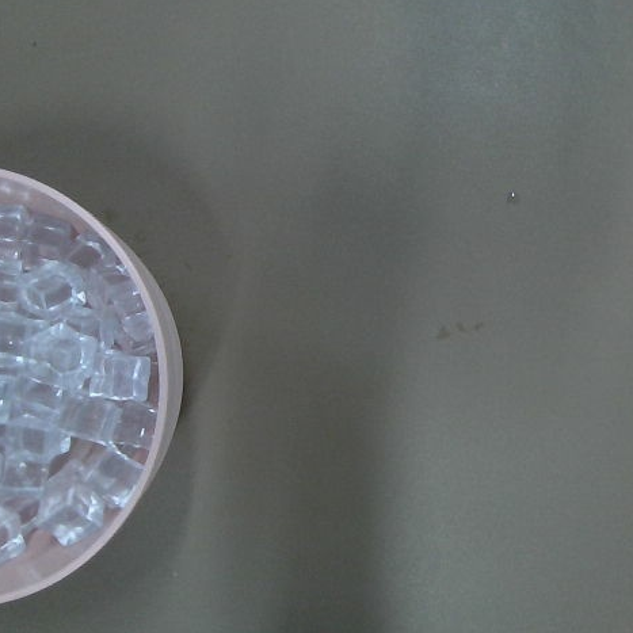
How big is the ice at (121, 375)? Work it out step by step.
Physical size ≈ 2.7 cm
Endpoints: (94, 372), (148, 379)
Size in pixels = √((148 - 94)² + (379 - 372)²) = 54 px
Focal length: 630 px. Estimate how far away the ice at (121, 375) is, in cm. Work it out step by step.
Depth = focal length · physical size / size in pixels = 630 · 2.7 / 54 = 31.5 cm
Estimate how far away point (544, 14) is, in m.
0.364
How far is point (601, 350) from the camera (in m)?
0.359
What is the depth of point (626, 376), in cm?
35.8
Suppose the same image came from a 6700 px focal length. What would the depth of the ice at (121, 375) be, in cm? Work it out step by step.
Depth = focal length · physical size / size in pixels = 6700 · 2.7 / 54 = 335.0 cm
